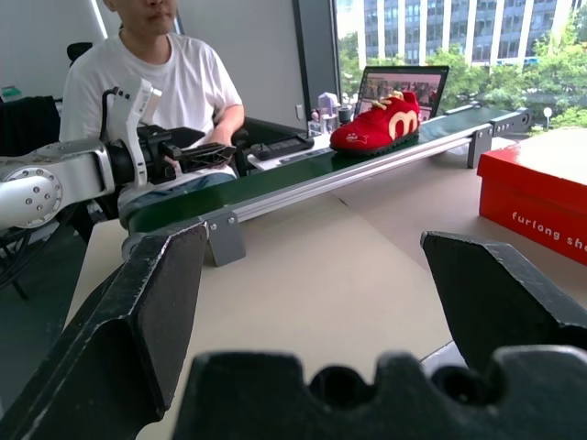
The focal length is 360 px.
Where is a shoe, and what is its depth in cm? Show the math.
Pixel: (390, 124)
Edge pixels: (368, 111), (388, 150)
Size in the image = sqrt((388 - 368)**2 + (150 - 111)**2) = 44 px
Physical size ~ 6.7 cm
Depth = focal length * physical size / size in the image = 360 * 6.7 / 44 = 54.8 cm
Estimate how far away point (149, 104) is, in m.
0.39
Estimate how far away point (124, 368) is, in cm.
6.1
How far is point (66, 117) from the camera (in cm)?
89.4
